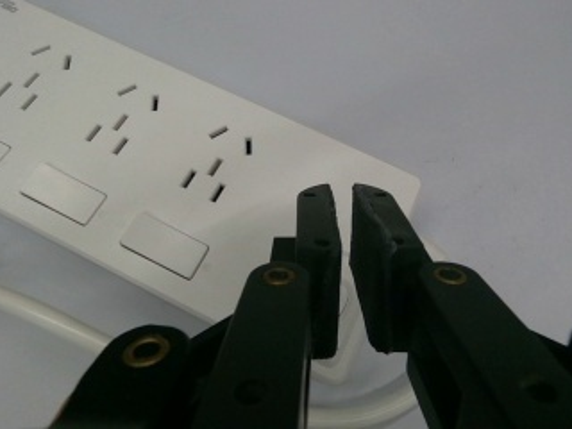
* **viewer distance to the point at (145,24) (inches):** 8
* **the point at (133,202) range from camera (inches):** 6
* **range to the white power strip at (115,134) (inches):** 6
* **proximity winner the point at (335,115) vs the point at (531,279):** point at (531,279)
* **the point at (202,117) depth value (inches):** 6
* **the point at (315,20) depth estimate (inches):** 8
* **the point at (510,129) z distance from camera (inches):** 7
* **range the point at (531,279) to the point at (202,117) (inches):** 6
